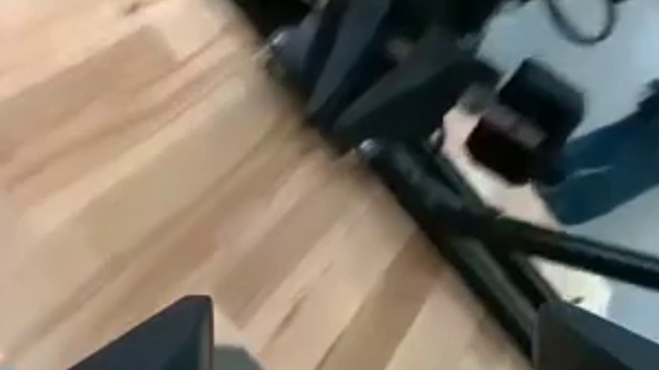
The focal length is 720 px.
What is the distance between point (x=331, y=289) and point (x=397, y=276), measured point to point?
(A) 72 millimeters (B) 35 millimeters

(A) 72 millimeters

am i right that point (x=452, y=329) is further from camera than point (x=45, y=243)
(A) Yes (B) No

(A) Yes

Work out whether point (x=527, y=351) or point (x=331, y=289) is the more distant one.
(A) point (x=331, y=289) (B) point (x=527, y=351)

(B) point (x=527, y=351)

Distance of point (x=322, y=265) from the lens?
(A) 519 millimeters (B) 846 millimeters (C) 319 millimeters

(A) 519 millimeters

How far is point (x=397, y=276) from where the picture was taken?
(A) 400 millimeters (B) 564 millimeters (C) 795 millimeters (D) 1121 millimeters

(B) 564 millimeters

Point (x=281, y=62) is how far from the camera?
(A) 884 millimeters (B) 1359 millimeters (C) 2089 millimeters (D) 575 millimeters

(D) 575 millimeters

